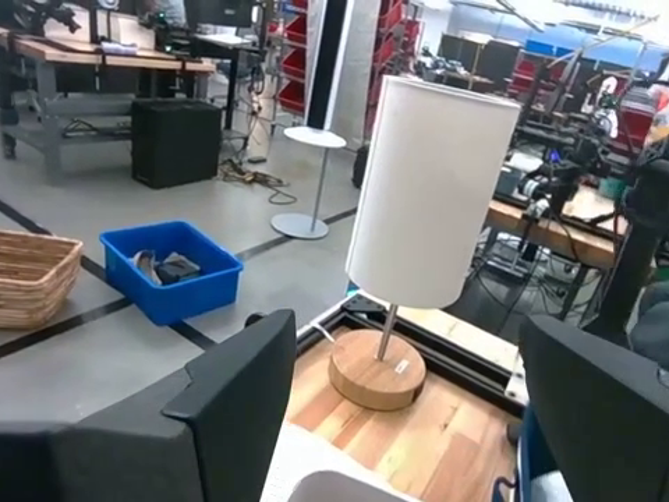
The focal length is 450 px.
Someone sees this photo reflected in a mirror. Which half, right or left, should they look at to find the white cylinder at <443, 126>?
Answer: left
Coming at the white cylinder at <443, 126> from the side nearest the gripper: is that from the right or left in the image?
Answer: left
